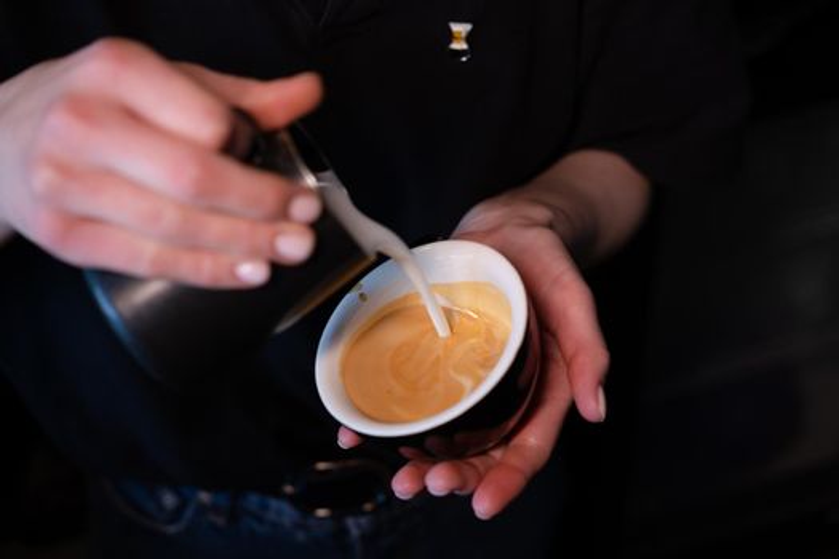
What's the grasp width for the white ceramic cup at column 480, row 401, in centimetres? 9.7 cm
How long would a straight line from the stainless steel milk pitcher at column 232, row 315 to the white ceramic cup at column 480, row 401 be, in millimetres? ~115 mm
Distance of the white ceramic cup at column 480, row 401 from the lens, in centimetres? 56.7 cm.
